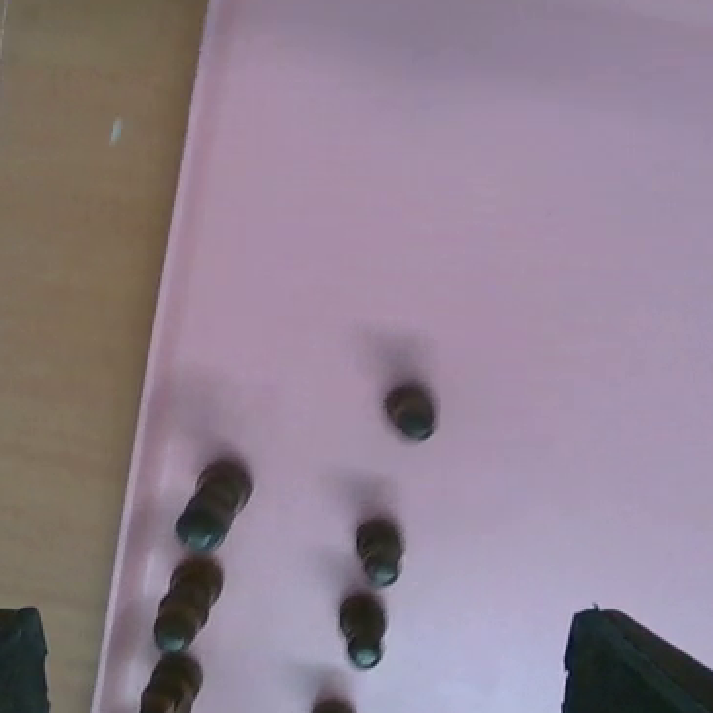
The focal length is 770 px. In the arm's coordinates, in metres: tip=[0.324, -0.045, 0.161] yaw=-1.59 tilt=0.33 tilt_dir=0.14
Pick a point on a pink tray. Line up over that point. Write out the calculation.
Pink tray: at (606, 188)
Spot straight below the gripper: (331, 444)
Gap right in the image ≈ 0.081 m
Gap up in the image ≈ 0.078 m
Image right, in the arm's axes = (cos(yaw), sin(yaw)) = (cos(-1.59), sin(-1.59)) = (-0.019, -1.000)
Image up, in the arm's axes = (-sin(yaw), cos(yaw)) = (1.000, -0.019)
Move = gap right × image right + gap up × image up = 0.081 × (-0.019, -1.000) + 0.078 × (1.000, -0.019) = (0.076, -0.082) m
Goal = tip + move = (0.324, -0.045) + (0.076, -0.082) = (0.400, -0.127) m
Distance to move = √(0.076² + (-0.082)²) = 0.112 m
Lined up already (within 0.02 m)? 0.112 ≥ 0.02, so no
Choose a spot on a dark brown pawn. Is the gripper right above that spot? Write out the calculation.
Dark brown pawn: at (194, 592)
Spot straight below the gripper: (331, 444)
Gap right in the image ≈ -0.040 m
Gap up in the image ≈ -0.042 m
Image right, in the arm's axes = (cos(yaw), sin(yaw)) = (cos(-1.59), sin(-1.59)) = (-0.019, -1.000)
Image up, in the arm's axes = (-sin(yaw), cos(yaw)) = (1.000, -0.019)
Move = gap right × image right + gap up × image up = -0.040 × (-0.019, -1.000) + (-0.042) × (1.000, -0.019) = (-0.041, 0.041) m
Goal = tip + move = (0.324, -0.045) + (-0.041, 0.041) = (0.283, -0.004) m
Distance to move = √((-0.041)² + 0.041²) = 0.058 m
Lined up (within 0.02 m)? 0.058 ≥ 0.02, so no
